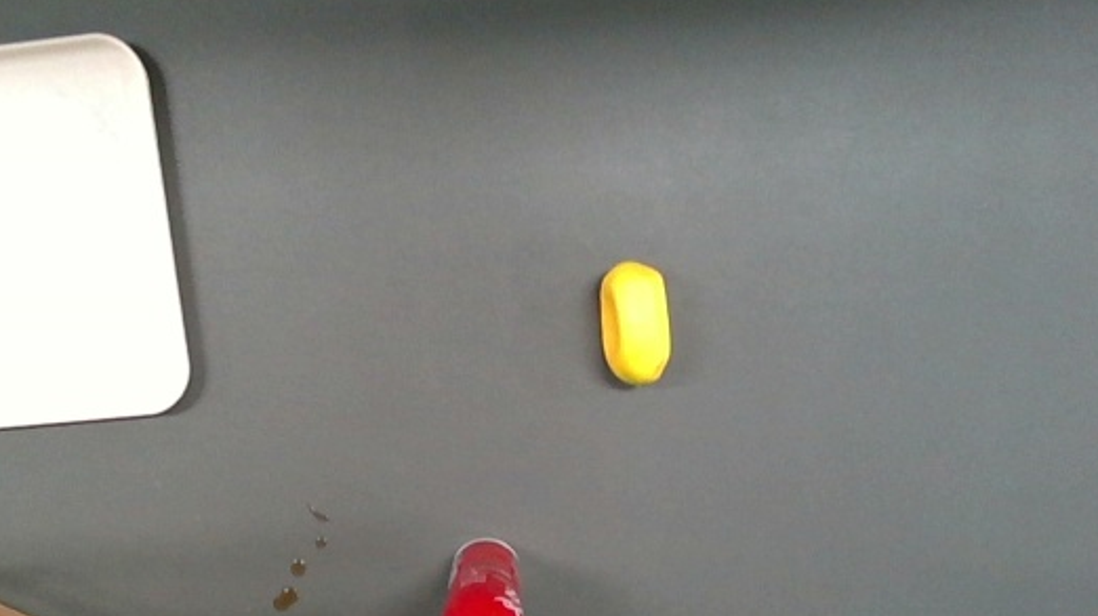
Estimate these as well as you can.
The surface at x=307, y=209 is 0.0cm above the table.
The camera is 58.3cm above the table.
